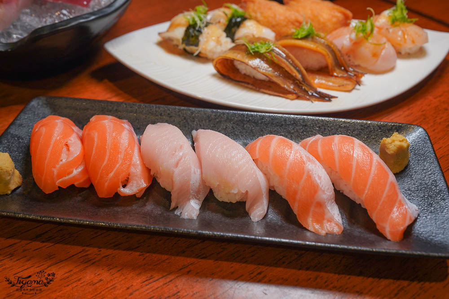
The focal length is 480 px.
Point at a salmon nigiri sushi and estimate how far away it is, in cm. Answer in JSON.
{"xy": [364, 180], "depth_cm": 27.4}
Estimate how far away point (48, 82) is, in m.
0.398
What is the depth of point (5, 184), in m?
0.281
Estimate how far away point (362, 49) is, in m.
0.398
